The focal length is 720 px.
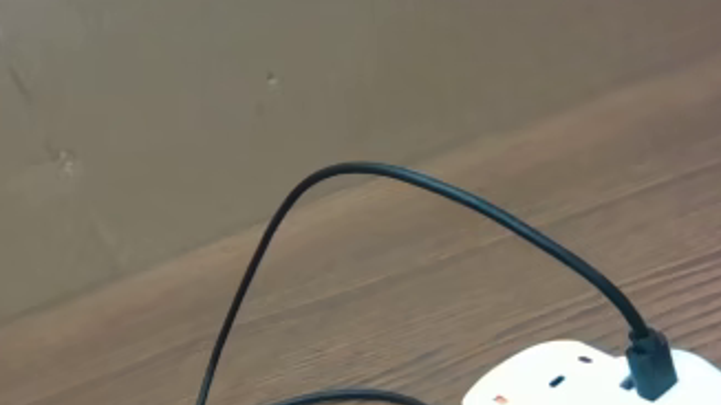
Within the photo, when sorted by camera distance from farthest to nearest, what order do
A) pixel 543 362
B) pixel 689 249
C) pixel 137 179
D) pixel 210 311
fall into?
pixel 137 179
pixel 210 311
pixel 689 249
pixel 543 362

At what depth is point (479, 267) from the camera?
0.460m

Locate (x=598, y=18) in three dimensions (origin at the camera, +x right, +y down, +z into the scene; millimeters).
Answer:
(186, -146, 616)

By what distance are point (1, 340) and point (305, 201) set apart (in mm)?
301

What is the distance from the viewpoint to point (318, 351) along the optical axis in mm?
433

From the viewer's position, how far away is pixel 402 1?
0.585 metres

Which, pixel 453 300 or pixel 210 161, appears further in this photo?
pixel 210 161

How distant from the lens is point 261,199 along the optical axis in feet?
2.056

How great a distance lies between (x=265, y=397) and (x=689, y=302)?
0.225 m

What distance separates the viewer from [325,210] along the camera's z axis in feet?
1.987

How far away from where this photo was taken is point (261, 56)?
1.909 feet

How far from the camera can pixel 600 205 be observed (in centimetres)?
47.9

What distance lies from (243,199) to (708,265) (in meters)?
0.362

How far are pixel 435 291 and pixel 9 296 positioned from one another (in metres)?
0.410

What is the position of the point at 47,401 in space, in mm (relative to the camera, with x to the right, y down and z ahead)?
(-223, 143, 477)

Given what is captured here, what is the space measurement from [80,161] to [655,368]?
486 millimetres

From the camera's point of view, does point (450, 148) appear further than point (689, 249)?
Yes

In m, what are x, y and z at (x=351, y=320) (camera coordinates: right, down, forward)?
(-0.007, 0.074, 0.451)

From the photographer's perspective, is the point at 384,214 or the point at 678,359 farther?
the point at 384,214

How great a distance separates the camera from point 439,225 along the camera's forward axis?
1.710 ft

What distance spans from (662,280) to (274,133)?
326 mm

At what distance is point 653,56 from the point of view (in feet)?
2.085

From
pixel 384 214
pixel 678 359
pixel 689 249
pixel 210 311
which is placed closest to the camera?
pixel 678 359
